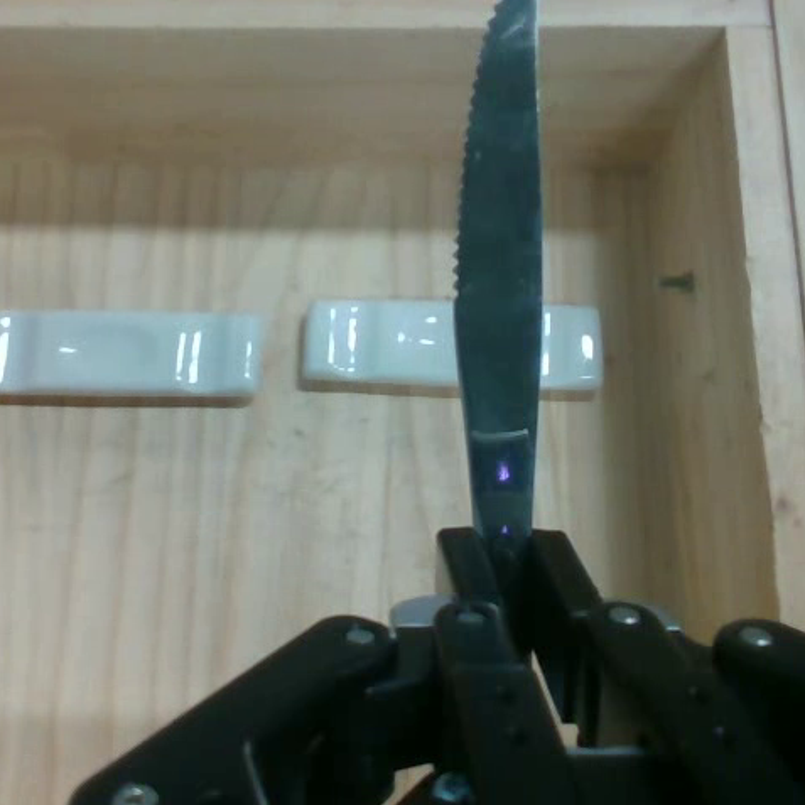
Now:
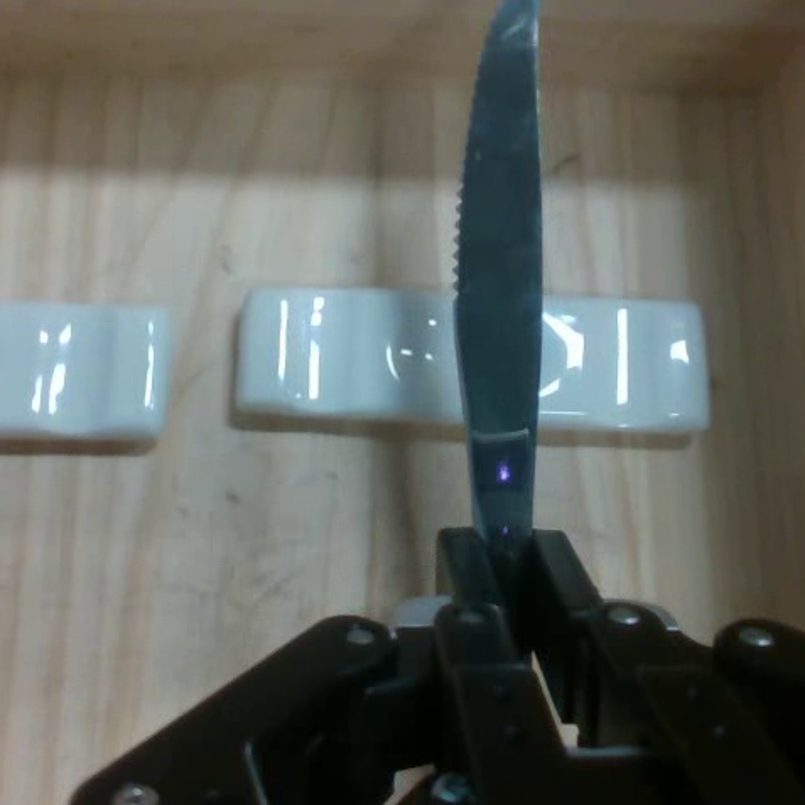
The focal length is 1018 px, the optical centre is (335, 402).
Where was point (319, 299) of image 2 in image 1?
[355, 308]
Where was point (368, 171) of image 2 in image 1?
[387, 226]
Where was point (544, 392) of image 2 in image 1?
hidden
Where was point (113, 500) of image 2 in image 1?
[226, 435]
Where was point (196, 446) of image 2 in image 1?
[277, 402]
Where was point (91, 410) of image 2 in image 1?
[213, 379]
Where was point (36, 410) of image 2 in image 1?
[179, 379]
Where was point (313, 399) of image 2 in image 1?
[351, 371]
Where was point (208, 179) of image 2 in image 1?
[284, 232]
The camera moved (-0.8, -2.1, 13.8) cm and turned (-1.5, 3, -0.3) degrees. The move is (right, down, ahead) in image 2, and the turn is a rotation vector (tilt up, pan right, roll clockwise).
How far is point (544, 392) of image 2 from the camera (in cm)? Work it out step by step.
Same point in image 1: hidden, so can't triangulate
Depth by eye ≈ 23.8 cm
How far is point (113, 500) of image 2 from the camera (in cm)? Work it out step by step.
Same point in image 1: (226, 435)
Lens distortion: small
With the camera's turn undone = (226, 435) rotated by (1.5, -3, 0.3) degrees = (172, 408)
Disparity in y = 408 − 500 = -92 px
Pixels from centre = 408 − 402 = 6 px
Depth = (focal length × move down − pixels from centre × move ahead) ÷ disparity = (1018 × (-2.1) − 6 × 13.8) ÷ (-92) = (-2137.8 − 82.8) ÷ (-92) = -2220.6 ÷ (-92) = 24.1 cm
